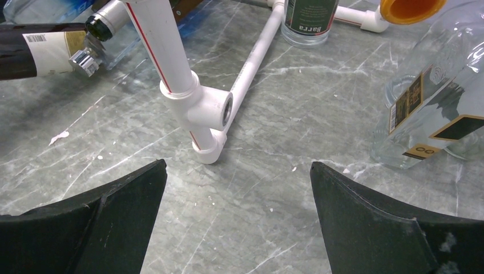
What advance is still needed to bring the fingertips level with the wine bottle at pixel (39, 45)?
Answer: 0.244 meters.
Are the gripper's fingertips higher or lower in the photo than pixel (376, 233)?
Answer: Higher.
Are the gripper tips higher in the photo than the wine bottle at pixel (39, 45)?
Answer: No.
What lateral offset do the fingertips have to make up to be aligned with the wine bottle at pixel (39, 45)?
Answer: 0.294 meters left.
